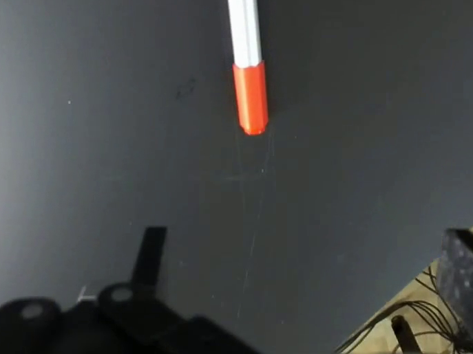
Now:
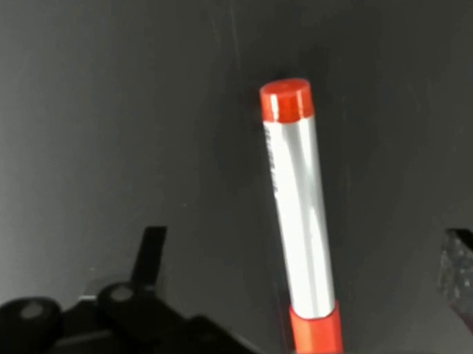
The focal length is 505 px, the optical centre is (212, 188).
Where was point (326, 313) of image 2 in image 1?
[253, 66]
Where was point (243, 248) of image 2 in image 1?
[204, 20]
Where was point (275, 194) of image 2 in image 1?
out of view
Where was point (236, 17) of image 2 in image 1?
out of view
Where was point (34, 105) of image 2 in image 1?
out of view
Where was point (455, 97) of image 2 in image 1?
out of view
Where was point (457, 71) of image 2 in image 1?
out of view
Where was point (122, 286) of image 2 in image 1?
on the gripper
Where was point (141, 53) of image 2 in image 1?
out of view
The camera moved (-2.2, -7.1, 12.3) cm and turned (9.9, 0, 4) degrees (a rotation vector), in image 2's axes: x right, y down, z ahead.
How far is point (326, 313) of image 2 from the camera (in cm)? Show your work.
In image 1: (253, 66)
Lens distortion: small
Corrected for the turn = (253, 66) rotated by (-9.9, 0, -4) degrees = (247, 153)
Disparity in y = 153 - 313 = -160 px
Pixels from centre = 153 - 188 = -35 px
Depth = (focal length * move down - pixels from centre * move ahead) / disparity = (505 * (-7.1) - (-35) * 12.3) / (-160) = (-3585.5 - (-430.5)) / (-160) = -3155 / (-160) = 19.7 cm
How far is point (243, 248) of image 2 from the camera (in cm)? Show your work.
In image 1: (204, 20)
Lens distortion: small
Corrected for the turn = (204, 20) rotated by (-9.9, 0, -4) degrees = (196, 113)
Disparity in y = 113 - 248 = -135 px
Pixels from centre = 113 - 188 = -75 px
Depth = (focal length * move down - pixels from centre * move ahead) / disparity = (505 * (-7.1) - (-75) * 12.3) / (-135) = (-3585.5 - (-922.5)) / (-135) = -2663 / (-135) = 19.7 cm
